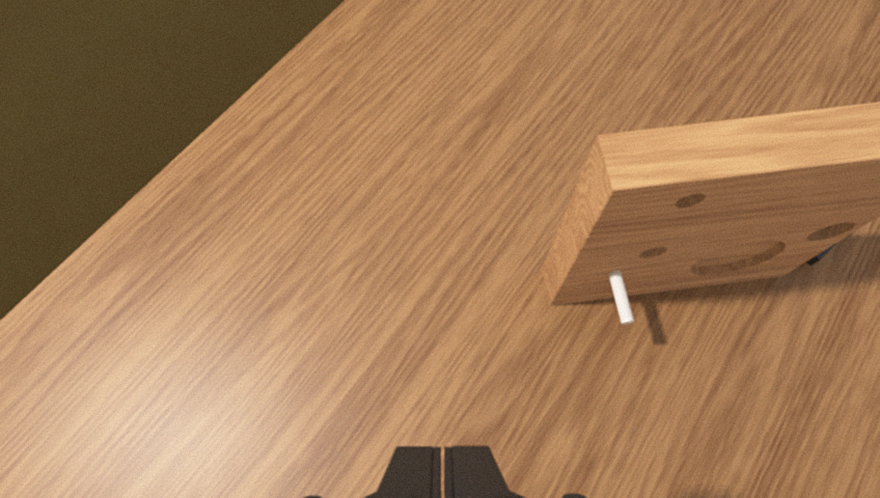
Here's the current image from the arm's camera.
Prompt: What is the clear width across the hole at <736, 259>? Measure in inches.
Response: 2

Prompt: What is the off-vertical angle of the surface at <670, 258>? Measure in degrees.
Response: 0

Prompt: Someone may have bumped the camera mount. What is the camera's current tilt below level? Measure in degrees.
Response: 67

